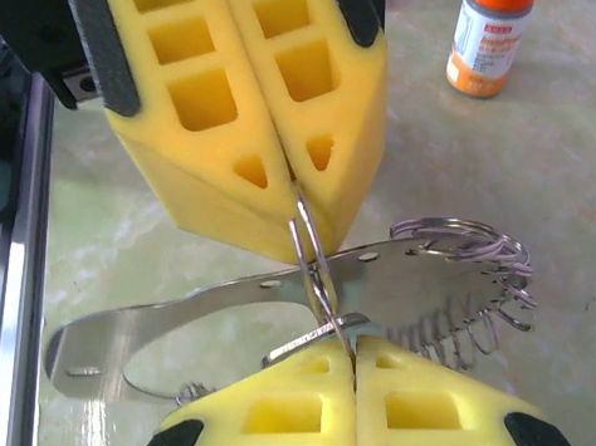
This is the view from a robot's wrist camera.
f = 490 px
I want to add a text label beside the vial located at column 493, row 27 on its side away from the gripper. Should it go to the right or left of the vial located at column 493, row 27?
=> Right.
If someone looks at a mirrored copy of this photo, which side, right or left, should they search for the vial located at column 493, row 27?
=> Left.
